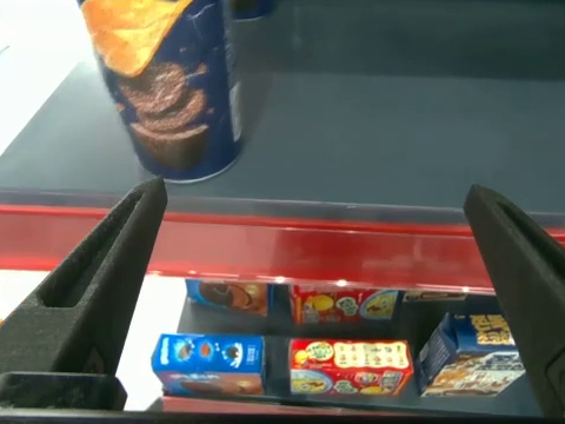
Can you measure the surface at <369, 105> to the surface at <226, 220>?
I'd say 5 in.
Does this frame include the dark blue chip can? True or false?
True.
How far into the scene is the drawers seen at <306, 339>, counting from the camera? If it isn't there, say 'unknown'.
unknown
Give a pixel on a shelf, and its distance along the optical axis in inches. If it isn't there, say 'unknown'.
<403, 130>, 10 in
